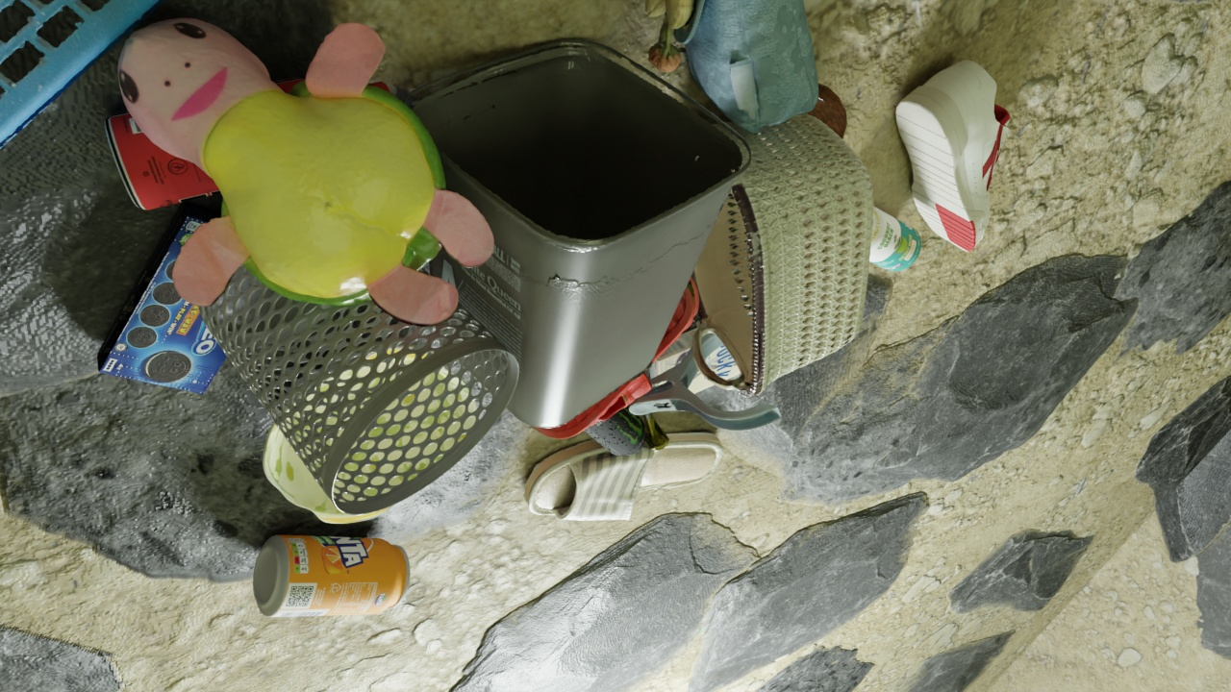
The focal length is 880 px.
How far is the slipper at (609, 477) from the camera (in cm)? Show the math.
Edges: (525, 485), (715, 468)
Actual span across the view ~ 23.2 cm
Apparent span = sqrt((715 - 525)**2 + (485 - 468)**2) = 191 px
Depth = focal length * actual span / apparent span = 880 * 23.2 / 191 = 106.9 cm
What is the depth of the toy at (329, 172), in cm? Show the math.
Edges: (127, 41), (454, 311)
Actual span across the view ~ 25.4 cm
Apparent span = sqrt((454 - 127)**2 + (311 - 41)**2) = 424 px
Depth = focal length * actual span / apparent span = 880 * 25.4 / 424 = 52.7 cm
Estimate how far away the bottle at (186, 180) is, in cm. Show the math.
Edges: (107, 125), (303, 86)
Actual span across the view ~ 13.4 cm
Apparent span = sqrt((303 - 107)**2 + (125 - 86)**2) = 200 px
Depth = focal length * actual span / apparent span = 880 * 13.4 / 200 = 59.0 cm
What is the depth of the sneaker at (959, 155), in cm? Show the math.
Edges: (936, 73), (974, 248)
Actual span across the view ~ 19.0 cm
Apparent span = sqrt((974 - 936)**2 + (248 - 73)**2) = 179 px
Depth = focal length * actual span / apparent span = 880 * 19.0 / 179 = 93.4 cm
